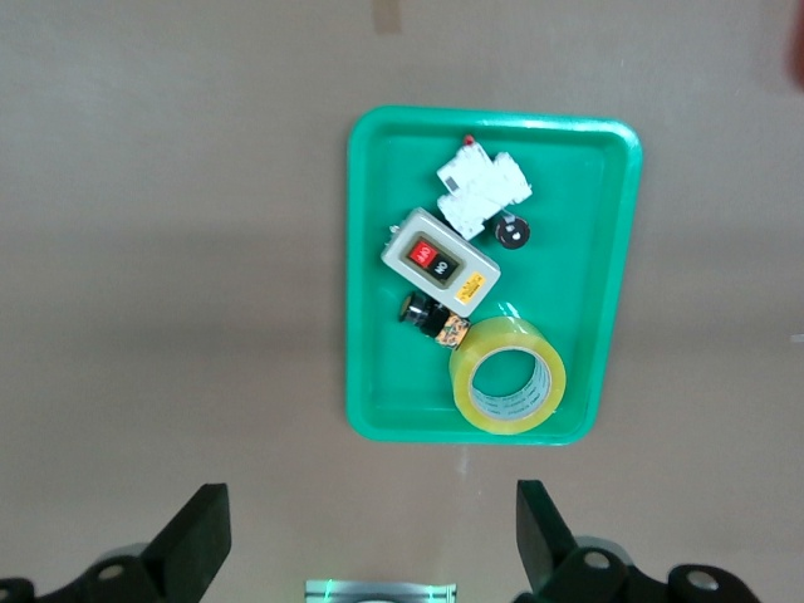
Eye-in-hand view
Q1. Claim one says the green tray @ 582,162 is the smaller object; claim two says the tape @ 515,413 is the smaller object. Which is right, claim two or claim one?
A1. claim two

Q2. If one were laid flat on top of the other, which could end up completely hidden from above, the tape @ 515,413 or the green tray @ 582,162?
A2. the tape

